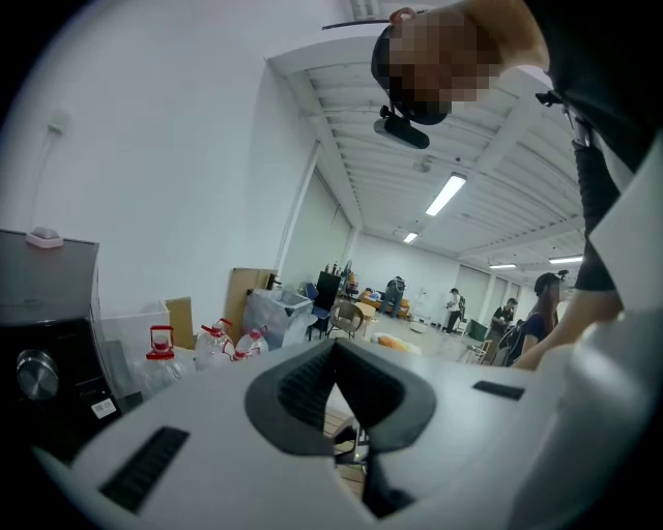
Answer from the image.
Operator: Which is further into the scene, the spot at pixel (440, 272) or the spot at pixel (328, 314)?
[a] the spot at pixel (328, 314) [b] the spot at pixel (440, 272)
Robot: b
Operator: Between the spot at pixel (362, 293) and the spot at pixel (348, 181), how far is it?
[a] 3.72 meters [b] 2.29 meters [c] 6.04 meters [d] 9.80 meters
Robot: a
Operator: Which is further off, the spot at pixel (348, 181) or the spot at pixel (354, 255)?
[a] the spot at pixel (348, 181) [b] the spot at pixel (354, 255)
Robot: b
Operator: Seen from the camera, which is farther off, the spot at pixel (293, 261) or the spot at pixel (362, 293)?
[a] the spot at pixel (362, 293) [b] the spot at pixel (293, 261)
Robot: a
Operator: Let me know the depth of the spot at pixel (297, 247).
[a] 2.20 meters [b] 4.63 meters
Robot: a
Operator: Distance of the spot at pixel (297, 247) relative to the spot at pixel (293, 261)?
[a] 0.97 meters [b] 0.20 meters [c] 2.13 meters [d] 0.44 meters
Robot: b
